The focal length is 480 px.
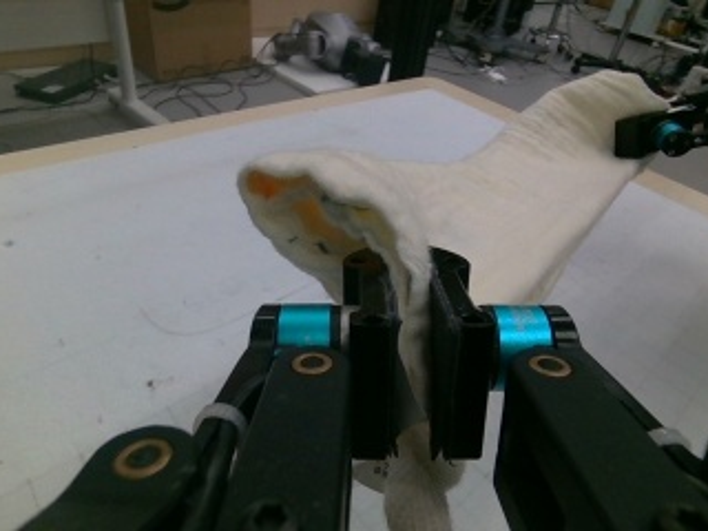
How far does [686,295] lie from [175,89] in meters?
2.283

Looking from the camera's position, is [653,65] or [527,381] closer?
[527,381]

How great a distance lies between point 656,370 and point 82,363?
324 mm

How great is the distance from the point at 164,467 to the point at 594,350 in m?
0.295

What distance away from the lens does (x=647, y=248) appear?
396 millimetres

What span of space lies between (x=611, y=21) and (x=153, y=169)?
173.68 inches

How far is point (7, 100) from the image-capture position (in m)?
1.872

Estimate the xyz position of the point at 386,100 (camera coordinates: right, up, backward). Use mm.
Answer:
(39, 201, -585)

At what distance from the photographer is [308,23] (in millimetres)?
2477

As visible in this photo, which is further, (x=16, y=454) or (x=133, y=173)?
(x=133, y=173)

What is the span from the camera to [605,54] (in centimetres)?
345.0

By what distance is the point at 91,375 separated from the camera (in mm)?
239

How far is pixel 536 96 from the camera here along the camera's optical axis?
2.791 metres

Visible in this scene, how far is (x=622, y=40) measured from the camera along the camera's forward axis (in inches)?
132.86

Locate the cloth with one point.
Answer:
[503, 200]

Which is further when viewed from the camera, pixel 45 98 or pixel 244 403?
pixel 45 98

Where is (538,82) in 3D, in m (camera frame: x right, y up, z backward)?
(1.157, 1.144, -2.992)

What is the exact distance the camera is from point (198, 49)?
226.9 cm
